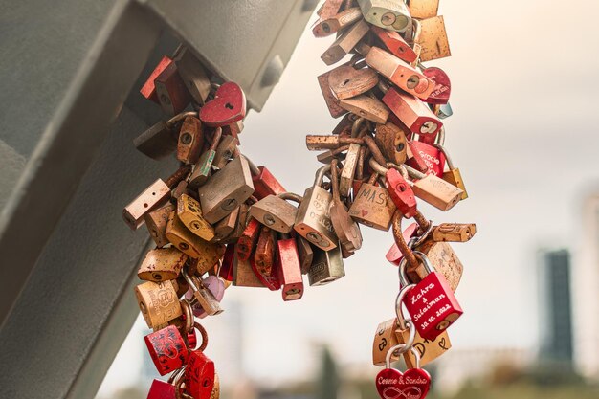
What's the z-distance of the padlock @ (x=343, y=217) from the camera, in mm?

about 1032mm

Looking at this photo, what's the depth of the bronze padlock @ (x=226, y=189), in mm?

about 1041mm

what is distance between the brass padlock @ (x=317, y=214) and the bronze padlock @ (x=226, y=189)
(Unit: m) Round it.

about 0.07m

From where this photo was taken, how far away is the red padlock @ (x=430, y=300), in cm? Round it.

about 100cm

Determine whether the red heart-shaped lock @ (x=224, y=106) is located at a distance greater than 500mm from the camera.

yes

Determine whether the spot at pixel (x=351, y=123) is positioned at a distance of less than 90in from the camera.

yes

